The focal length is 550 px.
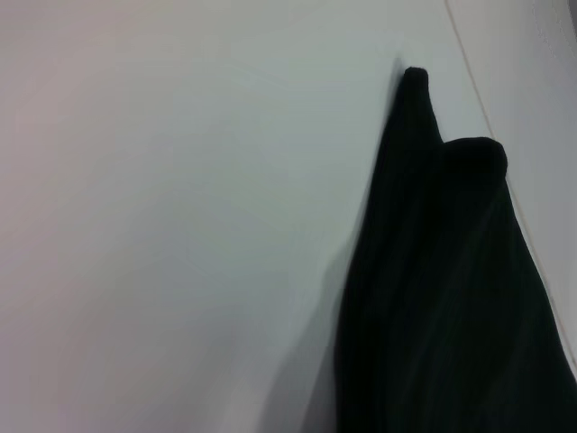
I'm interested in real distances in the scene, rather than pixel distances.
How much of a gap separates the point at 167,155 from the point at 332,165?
85mm

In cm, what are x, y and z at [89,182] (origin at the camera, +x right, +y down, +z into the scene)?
(-4.4, -0.8, 12.6)

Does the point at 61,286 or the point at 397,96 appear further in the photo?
the point at 397,96

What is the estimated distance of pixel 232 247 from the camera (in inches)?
6.43

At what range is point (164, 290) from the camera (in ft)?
0.461

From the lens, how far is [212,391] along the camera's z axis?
5.93 inches

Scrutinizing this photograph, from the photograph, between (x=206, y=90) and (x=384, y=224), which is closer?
(x=206, y=90)

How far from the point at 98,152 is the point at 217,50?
5.8 centimetres

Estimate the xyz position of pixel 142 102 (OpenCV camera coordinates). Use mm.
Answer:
(-36, -30, 142)

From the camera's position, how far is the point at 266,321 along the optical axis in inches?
6.75

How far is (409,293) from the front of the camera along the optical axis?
0.242 metres

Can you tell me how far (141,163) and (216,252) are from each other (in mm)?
34

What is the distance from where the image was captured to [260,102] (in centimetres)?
18.2

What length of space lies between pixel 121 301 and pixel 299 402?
8.0cm

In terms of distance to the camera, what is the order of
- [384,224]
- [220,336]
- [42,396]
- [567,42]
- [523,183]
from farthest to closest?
[567,42] → [523,183] → [384,224] → [220,336] → [42,396]

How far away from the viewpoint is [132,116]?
138 mm

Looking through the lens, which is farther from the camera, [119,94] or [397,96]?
[397,96]

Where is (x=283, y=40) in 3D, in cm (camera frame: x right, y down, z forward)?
(0.0, -6.4, 19.8)

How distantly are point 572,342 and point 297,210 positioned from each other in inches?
19.70

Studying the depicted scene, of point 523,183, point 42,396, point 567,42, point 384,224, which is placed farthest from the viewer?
point 567,42

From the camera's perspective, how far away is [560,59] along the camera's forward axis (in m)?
0.685

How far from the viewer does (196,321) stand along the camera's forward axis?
0.149 m

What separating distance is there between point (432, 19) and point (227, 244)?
0.231 meters
